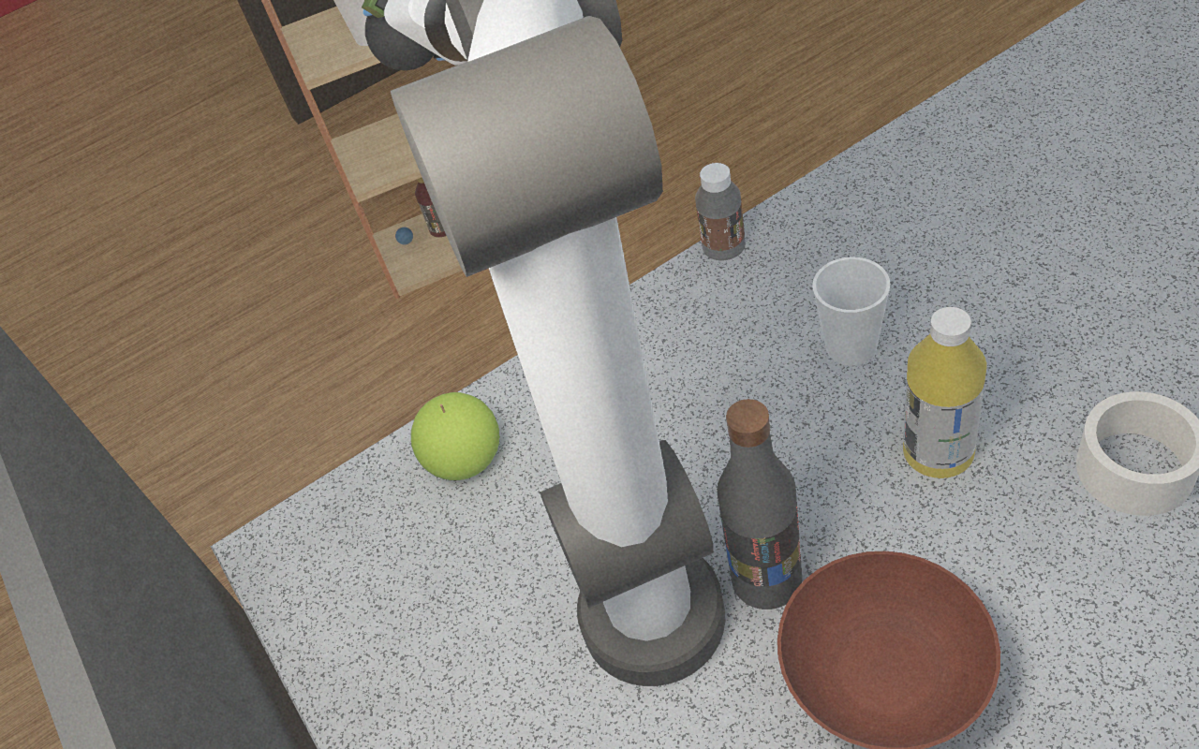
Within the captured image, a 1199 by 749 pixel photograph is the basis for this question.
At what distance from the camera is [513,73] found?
51.0cm

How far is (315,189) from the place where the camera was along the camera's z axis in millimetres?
2789

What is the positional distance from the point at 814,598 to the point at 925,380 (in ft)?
0.648

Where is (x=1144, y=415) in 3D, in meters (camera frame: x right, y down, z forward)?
(0.468, 0.035, 0.987)

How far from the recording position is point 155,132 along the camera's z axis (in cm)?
306.1

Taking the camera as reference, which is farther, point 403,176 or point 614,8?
point 403,176

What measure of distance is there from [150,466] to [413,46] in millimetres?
1587

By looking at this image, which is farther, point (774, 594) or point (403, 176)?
point (403, 176)

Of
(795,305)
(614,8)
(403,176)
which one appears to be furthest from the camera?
(403,176)

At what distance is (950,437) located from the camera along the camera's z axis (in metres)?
0.967

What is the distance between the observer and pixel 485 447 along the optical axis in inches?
41.83

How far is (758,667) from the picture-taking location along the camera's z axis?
3.059ft

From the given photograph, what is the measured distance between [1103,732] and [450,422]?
59.2 centimetres

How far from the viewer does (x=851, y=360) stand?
1.103m

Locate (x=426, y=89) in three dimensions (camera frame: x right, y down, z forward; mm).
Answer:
(-77, -128, 514)

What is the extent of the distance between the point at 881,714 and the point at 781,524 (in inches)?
6.69

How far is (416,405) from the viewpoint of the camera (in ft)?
7.525
